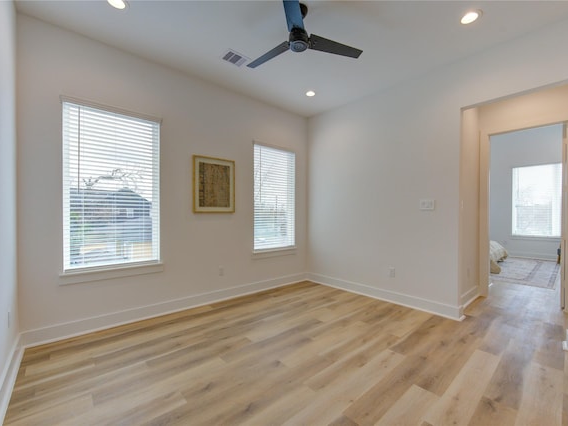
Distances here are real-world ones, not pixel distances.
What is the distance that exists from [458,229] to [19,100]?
4.60 metres

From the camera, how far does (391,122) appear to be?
3766 millimetres

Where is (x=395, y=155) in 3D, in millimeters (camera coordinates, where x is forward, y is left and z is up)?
(3721, -1533, 789)

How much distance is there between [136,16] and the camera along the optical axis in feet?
7.93

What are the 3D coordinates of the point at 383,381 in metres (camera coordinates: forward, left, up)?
(1.98, -0.73, -1.23)

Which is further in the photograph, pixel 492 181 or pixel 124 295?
pixel 492 181

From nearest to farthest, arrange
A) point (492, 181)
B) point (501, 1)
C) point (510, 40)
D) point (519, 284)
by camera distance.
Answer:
point (501, 1), point (510, 40), point (519, 284), point (492, 181)

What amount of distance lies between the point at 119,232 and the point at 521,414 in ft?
12.0

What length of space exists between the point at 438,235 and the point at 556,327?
143 centimetres

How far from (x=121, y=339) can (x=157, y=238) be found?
1.10m

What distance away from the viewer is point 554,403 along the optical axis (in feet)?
5.75

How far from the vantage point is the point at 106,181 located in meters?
2.84

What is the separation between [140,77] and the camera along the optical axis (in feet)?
10.1

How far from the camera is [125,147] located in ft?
9.73

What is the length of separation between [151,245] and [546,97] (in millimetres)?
5025

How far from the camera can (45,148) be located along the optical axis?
2510 mm

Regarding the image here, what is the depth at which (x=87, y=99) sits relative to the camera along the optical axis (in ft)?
8.91

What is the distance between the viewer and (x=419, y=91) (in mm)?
3470

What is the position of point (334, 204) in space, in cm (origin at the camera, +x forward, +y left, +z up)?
(452, -84, 14)

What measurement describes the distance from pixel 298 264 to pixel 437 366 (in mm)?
2855

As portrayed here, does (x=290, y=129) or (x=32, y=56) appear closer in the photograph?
(x=32, y=56)

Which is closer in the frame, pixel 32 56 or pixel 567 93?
pixel 32 56

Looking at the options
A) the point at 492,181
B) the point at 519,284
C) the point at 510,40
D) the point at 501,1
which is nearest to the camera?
the point at 501,1
